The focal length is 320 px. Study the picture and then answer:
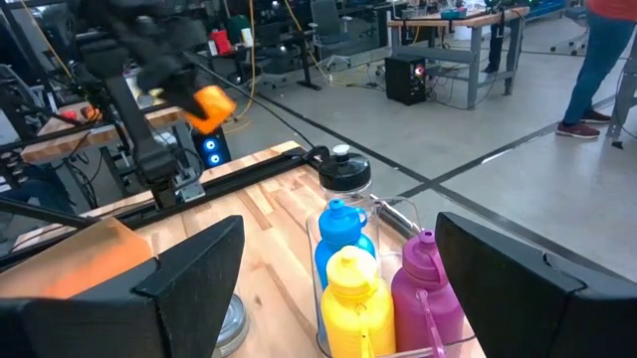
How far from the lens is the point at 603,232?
168.5 cm

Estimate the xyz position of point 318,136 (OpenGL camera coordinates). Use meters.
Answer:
(0.015, 0.427, -3.264)

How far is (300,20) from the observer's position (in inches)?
154.49

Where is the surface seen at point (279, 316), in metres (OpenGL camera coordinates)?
(-0.056, -0.204, -0.483)

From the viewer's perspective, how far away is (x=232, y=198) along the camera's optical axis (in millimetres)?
795

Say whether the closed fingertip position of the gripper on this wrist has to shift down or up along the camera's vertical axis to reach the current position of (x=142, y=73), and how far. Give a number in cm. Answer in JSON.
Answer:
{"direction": "up", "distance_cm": 15.1}

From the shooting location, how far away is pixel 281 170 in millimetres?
870

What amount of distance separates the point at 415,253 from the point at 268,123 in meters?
3.420

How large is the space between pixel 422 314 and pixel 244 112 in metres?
3.772

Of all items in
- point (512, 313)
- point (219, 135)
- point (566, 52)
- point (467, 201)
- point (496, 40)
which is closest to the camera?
point (512, 313)

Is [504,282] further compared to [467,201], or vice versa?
[467,201]

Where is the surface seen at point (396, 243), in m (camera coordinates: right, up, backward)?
(0.143, -0.113, -0.579)

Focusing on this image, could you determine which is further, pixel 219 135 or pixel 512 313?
pixel 219 135

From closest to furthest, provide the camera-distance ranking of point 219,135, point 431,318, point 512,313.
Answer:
point 512,313, point 431,318, point 219,135

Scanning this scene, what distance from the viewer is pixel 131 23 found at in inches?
16.99

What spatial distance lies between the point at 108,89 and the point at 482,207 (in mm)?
2021

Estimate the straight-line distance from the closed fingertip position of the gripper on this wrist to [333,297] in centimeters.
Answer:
22.5

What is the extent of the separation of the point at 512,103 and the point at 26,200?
3.890 meters

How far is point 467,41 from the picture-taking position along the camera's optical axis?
3.074m

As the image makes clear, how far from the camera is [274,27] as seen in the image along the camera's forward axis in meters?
3.750

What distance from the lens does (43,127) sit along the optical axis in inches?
63.59

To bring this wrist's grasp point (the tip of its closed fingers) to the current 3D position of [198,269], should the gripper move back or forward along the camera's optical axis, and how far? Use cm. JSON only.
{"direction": "back", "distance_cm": 3.4}

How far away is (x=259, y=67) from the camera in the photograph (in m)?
4.323

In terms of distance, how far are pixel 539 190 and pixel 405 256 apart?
2224 millimetres

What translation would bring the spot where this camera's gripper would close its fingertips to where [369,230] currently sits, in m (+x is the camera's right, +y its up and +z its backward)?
(0.076, -0.064, -0.421)

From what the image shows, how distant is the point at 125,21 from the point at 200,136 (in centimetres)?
189.2

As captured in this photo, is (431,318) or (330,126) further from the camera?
(330,126)
